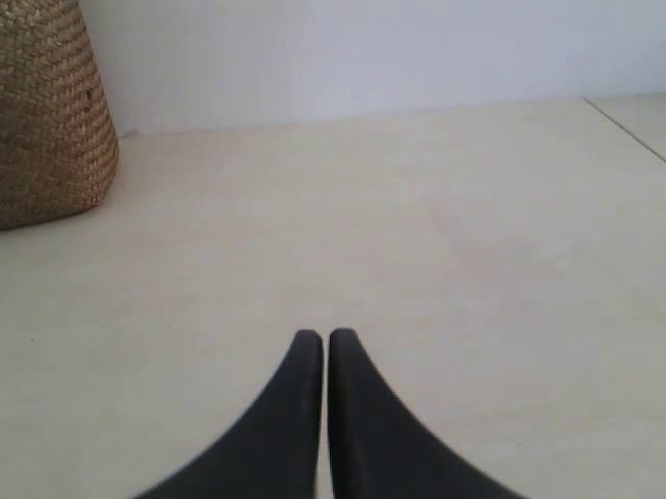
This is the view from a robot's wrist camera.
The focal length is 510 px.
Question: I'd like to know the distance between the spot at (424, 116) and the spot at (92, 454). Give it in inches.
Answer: 20.3 inches

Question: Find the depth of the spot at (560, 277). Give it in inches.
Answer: 15.4 inches

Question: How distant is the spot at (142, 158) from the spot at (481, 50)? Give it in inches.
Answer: 16.9 inches

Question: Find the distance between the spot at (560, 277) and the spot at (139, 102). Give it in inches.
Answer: 20.5 inches

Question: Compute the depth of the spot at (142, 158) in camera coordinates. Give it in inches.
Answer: 24.2 inches

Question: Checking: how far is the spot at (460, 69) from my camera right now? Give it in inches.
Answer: 25.1 inches

